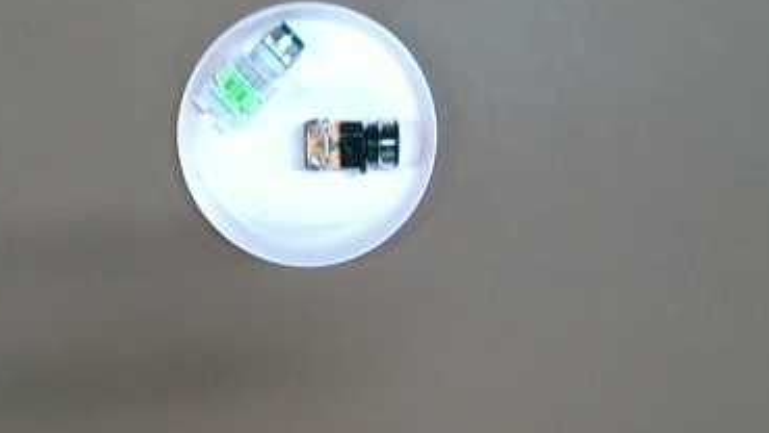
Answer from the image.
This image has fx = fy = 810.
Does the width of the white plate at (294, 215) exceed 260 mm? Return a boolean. False
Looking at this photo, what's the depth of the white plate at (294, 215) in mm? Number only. 596
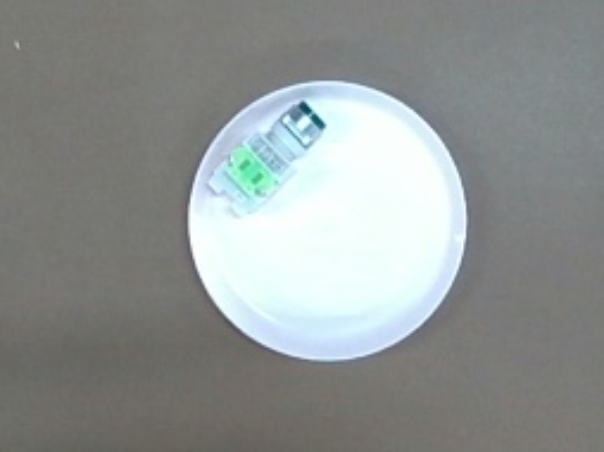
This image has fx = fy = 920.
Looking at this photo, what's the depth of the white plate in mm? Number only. 626
